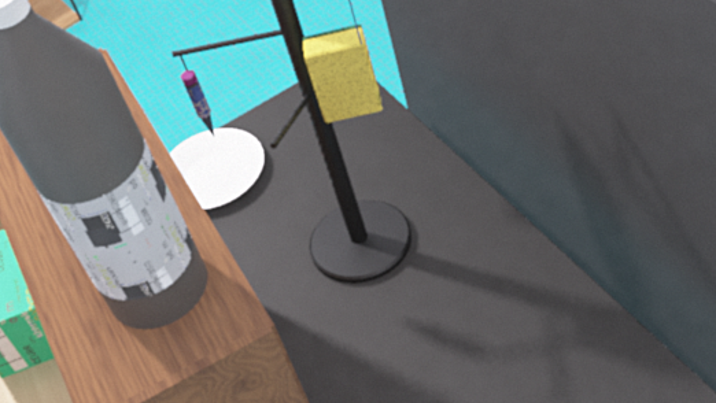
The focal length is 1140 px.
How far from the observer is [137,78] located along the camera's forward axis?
9.453 feet

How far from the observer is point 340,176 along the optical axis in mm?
1371

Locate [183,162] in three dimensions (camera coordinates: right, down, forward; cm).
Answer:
(-25.3, -5.7, 164.4)

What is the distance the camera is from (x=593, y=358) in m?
1.295

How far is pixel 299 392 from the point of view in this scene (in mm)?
956

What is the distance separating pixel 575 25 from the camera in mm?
1249

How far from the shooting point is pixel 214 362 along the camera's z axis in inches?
34.78

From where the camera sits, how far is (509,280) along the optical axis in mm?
1391

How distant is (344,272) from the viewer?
1.435m

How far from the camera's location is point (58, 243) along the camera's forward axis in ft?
3.317
